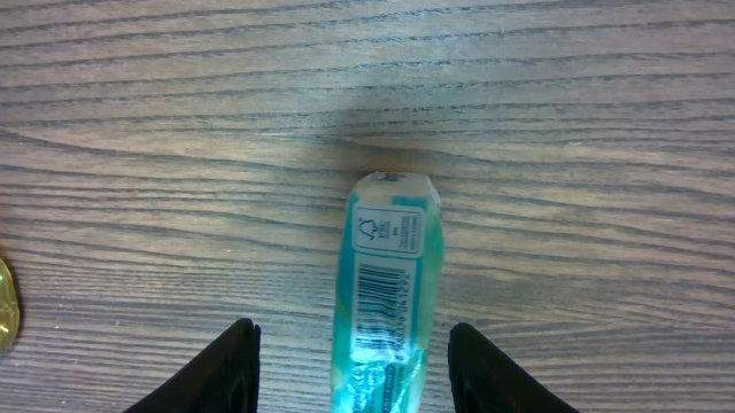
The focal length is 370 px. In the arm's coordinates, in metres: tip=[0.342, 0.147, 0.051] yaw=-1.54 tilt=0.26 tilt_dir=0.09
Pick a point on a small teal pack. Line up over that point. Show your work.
Small teal pack: at (392, 258)
Going straight down, the gripper lands at: (363, 336)
Offset right in the picture ≈ 0.007 m
Offset up in the picture ≈ 0.022 m
Picture right, in the arm's axes = (cos(yaw), sin(yaw)) = (cos(-1.54), sin(-1.54)) = (0.031, -1.000)
Picture up, in the arm's axes = (-sin(yaw), cos(yaw)) = (1.000, 0.031)
Move = offset right * picture right + offset up * picture up = 0.007 * (0.031, -1.000) + 0.022 * (1.000, 0.031) = (0.022, -0.006) m
Target = tip + move = (0.342, 0.147) + (0.022, -0.006) = (0.364, 0.141) m
Distance to move = sqrt(0.022^2 + (-0.006)^2) = 0.023 m
Lined up to begin with (within 0.02 m)? 0.023 >= 0.02, so no
